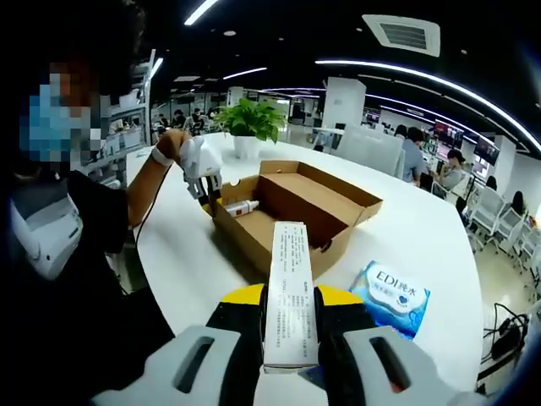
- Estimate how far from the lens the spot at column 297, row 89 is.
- Roughly 4.94 metres from the viewpoint.
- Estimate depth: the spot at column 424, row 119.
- Approximately 3.57 metres.
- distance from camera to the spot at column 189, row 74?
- Roughly 3.68 metres.
